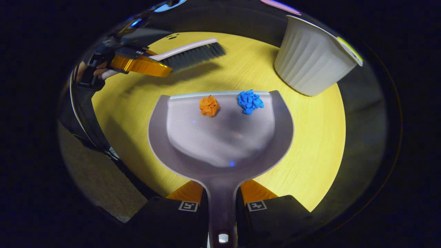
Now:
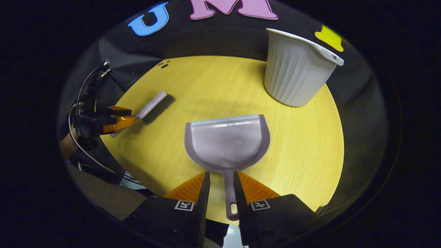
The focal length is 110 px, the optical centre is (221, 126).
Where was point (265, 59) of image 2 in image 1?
[278, 45]
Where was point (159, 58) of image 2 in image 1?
[169, 31]
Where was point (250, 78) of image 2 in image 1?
[259, 57]
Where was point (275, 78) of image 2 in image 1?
[287, 60]
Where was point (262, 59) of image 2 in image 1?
[275, 44]
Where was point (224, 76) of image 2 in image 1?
[230, 50]
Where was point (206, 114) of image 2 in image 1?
[198, 83]
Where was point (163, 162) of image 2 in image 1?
[137, 131]
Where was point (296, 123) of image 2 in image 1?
[303, 113]
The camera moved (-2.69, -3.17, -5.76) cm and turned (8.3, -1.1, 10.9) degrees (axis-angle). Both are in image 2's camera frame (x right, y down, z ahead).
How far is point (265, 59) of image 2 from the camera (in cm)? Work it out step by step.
Match in image 1: (278, 45)
Lens distortion: too large to triangulate
Estimated depth ≈ 41.8 cm
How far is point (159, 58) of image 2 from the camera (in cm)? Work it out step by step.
Match in image 1: (169, 31)
Lens distortion: too large to triangulate
Estimated depth ≈ 56.0 cm
